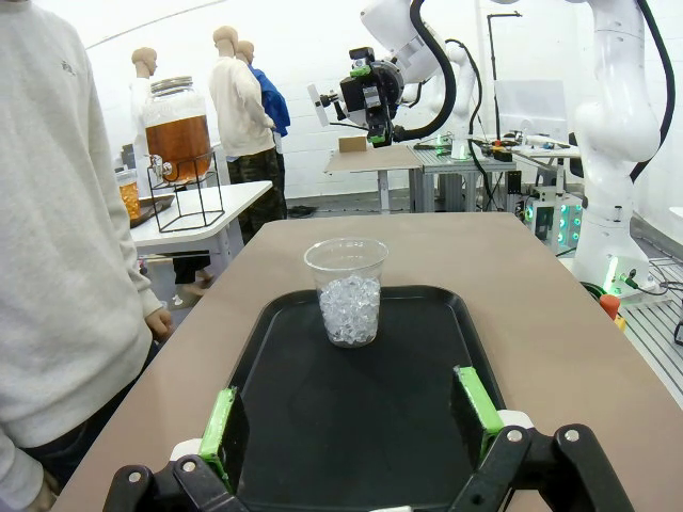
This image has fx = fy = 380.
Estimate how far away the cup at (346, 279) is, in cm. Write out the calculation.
True span ≈ 12.7 cm
Edges: (346, 238), (346, 347)
Apparent span = 347 - 238 = 109 px
Distance = focal length * true span / apparent span = 380 * 12.7 / 109 = 44.3 cm
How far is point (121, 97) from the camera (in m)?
3.48
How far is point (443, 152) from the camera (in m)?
2.59
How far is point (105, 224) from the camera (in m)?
0.44
